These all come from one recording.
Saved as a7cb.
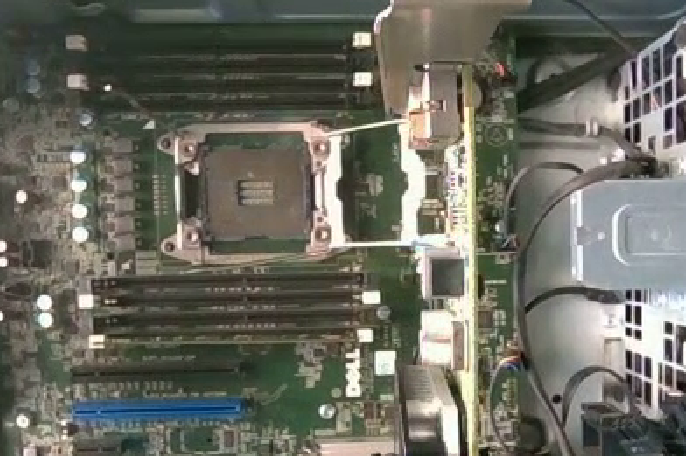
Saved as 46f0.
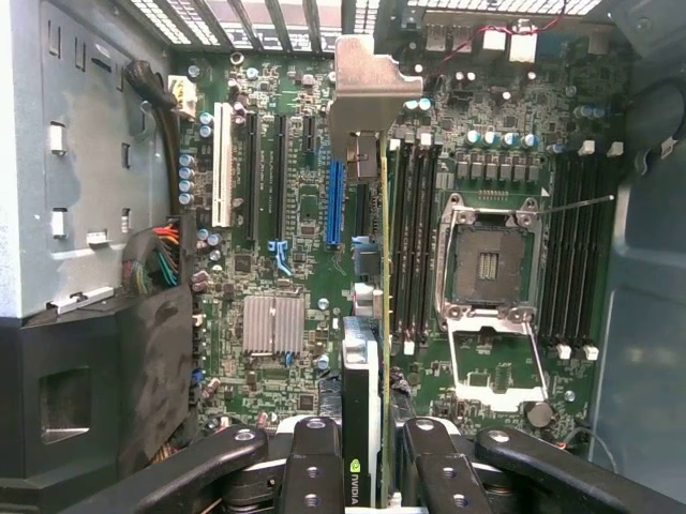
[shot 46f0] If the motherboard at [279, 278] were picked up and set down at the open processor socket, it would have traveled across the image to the right.
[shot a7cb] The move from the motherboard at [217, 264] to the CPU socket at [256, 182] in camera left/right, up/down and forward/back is 2.1cm right, 4.4cm up and 0.1cm back.
